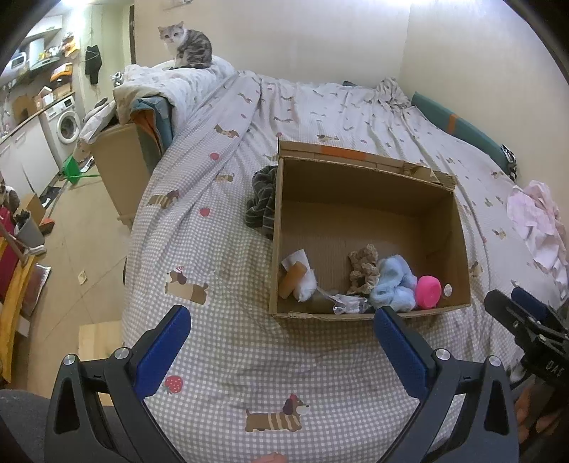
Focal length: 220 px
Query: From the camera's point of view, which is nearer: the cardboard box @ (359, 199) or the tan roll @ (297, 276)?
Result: The tan roll.
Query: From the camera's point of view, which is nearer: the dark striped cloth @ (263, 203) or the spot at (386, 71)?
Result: The dark striped cloth @ (263, 203).
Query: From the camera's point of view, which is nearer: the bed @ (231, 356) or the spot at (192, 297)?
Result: The bed @ (231, 356).
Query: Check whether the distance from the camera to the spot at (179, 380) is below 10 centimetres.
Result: No.
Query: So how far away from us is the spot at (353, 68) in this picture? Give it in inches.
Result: 49.5 inches.
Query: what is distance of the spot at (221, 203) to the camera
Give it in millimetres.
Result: 410 millimetres.
